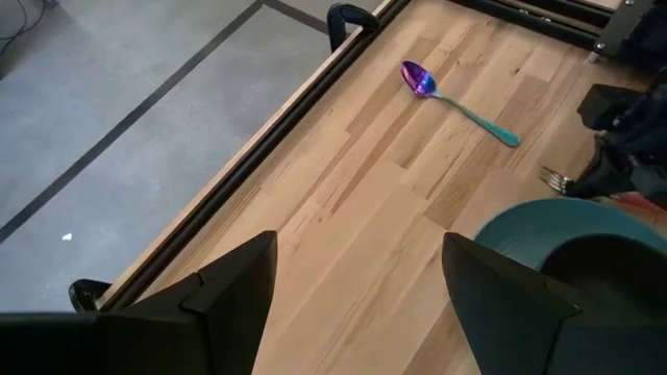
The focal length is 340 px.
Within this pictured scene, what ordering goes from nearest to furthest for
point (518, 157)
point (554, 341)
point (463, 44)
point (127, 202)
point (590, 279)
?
point (554, 341) < point (590, 279) < point (518, 157) < point (463, 44) < point (127, 202)

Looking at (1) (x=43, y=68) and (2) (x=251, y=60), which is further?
(1) (x=43, y=68)

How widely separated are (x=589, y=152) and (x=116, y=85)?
87.84 inches

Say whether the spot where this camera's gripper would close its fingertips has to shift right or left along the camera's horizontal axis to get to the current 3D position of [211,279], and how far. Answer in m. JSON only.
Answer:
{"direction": "left", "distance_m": 0.036}

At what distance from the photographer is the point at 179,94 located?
181.1 centimetres

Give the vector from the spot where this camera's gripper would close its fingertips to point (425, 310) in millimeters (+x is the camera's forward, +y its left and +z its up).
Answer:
(279, -93, -120)

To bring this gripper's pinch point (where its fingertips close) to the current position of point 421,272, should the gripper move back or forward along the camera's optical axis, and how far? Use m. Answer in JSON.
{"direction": "forward", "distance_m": 0.297}

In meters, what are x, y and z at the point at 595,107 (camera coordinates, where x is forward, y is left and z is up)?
(0.343, -0.267, 0.085)

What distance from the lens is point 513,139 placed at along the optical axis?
0.47 m

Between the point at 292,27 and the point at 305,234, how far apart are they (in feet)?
5.72

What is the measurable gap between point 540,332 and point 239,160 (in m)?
0.47

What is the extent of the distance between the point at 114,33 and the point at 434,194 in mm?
2439

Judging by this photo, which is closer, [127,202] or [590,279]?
[590,279]

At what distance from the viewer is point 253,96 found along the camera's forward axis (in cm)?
172.6

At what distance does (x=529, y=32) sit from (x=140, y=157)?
1.74 meters

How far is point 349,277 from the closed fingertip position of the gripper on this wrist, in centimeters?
31.9

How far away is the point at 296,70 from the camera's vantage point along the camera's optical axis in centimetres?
175.3

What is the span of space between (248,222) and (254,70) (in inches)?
60.23

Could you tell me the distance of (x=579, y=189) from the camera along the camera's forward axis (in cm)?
40.6

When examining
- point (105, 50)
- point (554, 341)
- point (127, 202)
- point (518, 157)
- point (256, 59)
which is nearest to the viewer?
point (554, 341)

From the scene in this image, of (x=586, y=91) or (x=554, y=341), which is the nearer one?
(x=554, y=341)

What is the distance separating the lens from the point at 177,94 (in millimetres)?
1814

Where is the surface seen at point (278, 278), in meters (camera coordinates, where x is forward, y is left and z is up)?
(0.427, 0.072, -0.111)

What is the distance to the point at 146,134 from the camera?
1739 millimetres

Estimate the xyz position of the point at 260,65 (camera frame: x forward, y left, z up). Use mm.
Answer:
(1802, 406, 672)

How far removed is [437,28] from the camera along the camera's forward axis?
57.1cm

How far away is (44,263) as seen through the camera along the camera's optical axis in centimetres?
154.6
